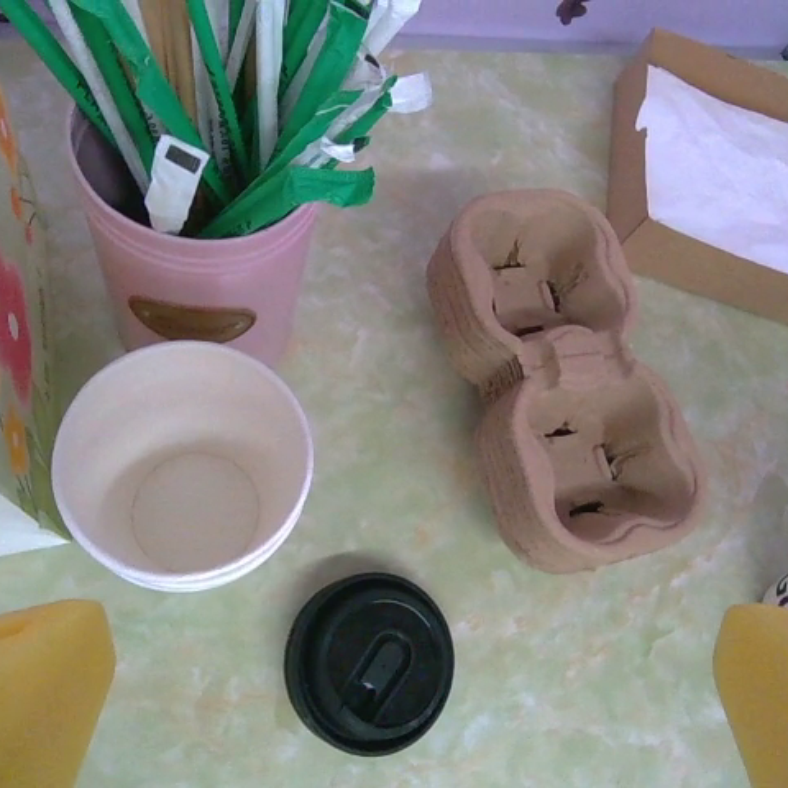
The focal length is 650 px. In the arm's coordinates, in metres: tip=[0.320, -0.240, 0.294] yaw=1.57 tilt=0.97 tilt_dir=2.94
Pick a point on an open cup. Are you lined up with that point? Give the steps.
Open cup: at (184, 486)
Going straight down, the gripper lands at: (266, 658)
Gap right in the image ≈ -0.052 m
Gap up in the image ≈ 0.078 m
Image right, in the arm's axes = (cos(yaw), sin(yaw)) = (cos(1.57), sin(1.57)) = (0.001, 1.000)
Image up, in the arm's axes = (-sin(yaw), cos(yaw)) = (-1.000, 0.001)
Move = gap right × image right + gap up × image up = -0.052 × (0.001, 1.000) + 0.078 × (-1.000, 0.001) = (-0.078, -0.052) m
Target = tip + move = (0.320, -0.240) + (-0.078, -0.052) = (0.242, -0.292) m
Distance to move = √((-0.078)² + (-0.052)²) = 0.094 m
Lined up (within 0.02 m)? 0.094 ≥ 0.02, so no
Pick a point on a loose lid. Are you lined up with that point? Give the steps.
Loose lid: at (370, 662)
Going straight down, the gripper lands at: (266, 658)
Gap right in the image ≈ 0.048 m
Gap up in the image ≈ -0.001 m
Image right, in the arm's axes = (cos(yaw), sin(yaw)) = (cos(1.57), sin(1.57)) = (0.001, 1.000)
Image up, in the arm's axes = (-sin(yaw), cos(yaw)) = (-1.000, 0.001)
Move = gap right × image right + gap up × image up = 0.048 × (0.001, 1.000) + (-0.001) × (-1.000, 0.001) = (0.001, 0.048) m
Target = tip + move = (0.320, -0.240) + (0.001, 0.048) = (0.321, -0.192) m
Distance to move = √(0.001² + 0.048²) = 0.048 m
Lined up (within 0.02 m)? 0.048 ≥ 0.02, so no
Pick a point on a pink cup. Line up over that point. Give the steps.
Pink cup: at (194, 247)
Going straight down, the gripper lands at: (266, 658)
Gap right in the image ≈ -0.054 m
Gap up in the image ≈ 0.139 m
Image right, in the arm's axes = (cos(yaw), sin(yaw)) = (cos(1.57), sin(1.57)) = (0.001, 1.000)
Image up, in the arm's axes = (-sin(yaw), cos(yaw)) = (-1.000, 0.001)
Move = gap right × image right + gap up × image up = -0.054 × (0.001, 1.000) + 0.139 × (-1.000, 0.001) = (-0.139, -0.054) m
Target = tip + move = (0.320, -0.240) + (-0.139, -0.054) = (0.181, -0.294) m
Distance to move = √((-0.139)² + (-0.054)²) = 0.149 m
Lined up to begin with (within 0.02 m)? 0.149 ≥ 0.02, so no
